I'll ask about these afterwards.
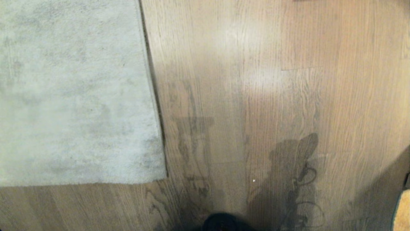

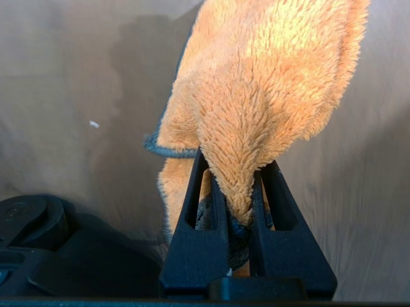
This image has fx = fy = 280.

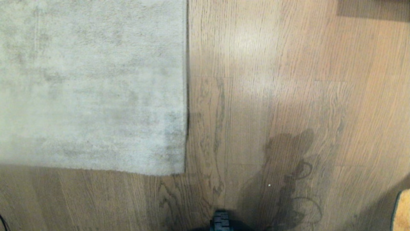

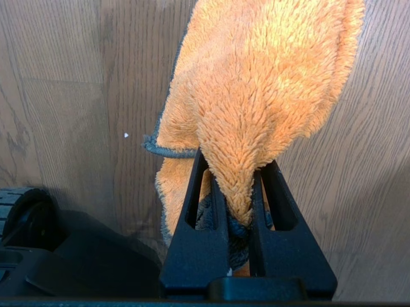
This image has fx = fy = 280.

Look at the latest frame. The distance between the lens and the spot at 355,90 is 41.8 centimeters.
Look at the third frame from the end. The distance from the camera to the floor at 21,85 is 42.8 centimeters.
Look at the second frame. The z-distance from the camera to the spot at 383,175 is 47.3 centimeters.
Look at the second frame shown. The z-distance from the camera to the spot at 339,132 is 44.7 centimeters.
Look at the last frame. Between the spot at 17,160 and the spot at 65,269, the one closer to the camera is the spot at 65,269.
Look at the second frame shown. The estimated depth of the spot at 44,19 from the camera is 38.7 centimeters.
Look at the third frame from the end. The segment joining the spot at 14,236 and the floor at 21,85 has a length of 23.1 centimeters.
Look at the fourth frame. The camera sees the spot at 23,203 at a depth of 43.8 centimeters.
